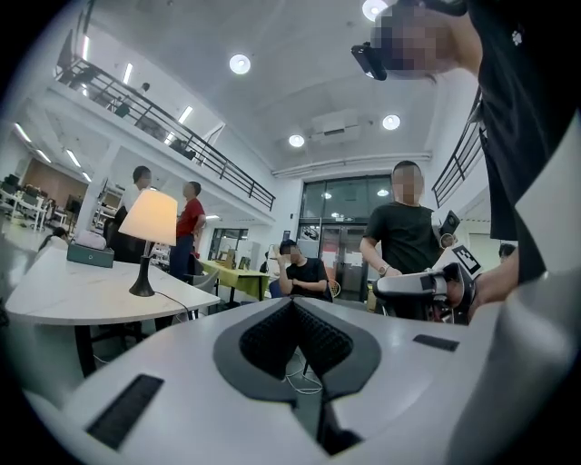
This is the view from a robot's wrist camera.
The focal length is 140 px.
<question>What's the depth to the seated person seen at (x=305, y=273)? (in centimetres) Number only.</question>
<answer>135.7</answer>
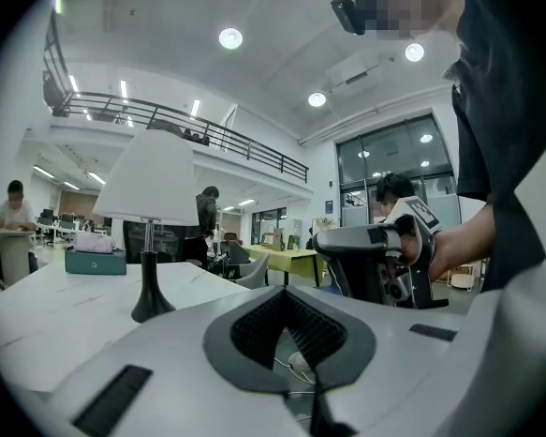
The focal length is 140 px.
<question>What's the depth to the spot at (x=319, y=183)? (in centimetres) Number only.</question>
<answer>472.0</answer>
